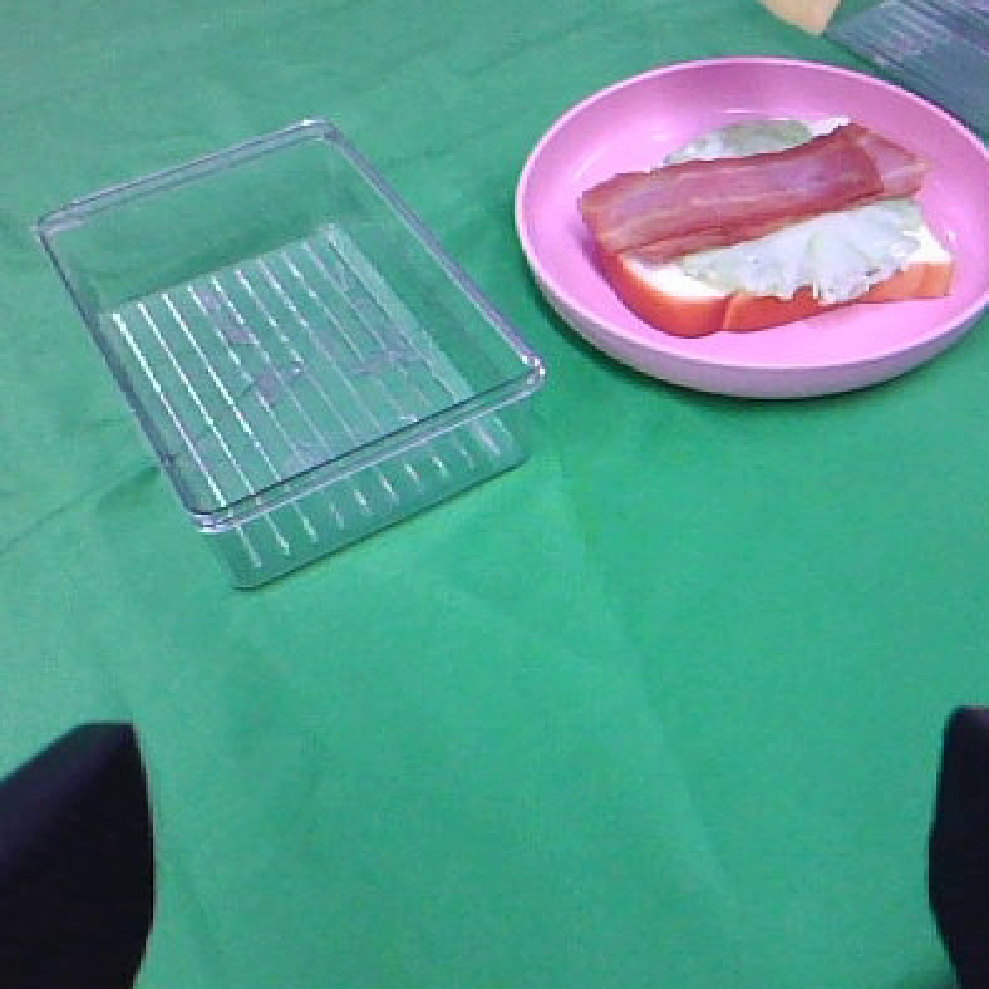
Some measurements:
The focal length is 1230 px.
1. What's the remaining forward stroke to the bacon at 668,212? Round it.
42 centimetres
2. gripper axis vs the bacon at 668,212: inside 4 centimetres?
No
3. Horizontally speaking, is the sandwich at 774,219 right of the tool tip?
Yes
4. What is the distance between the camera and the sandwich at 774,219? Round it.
52 centimetres
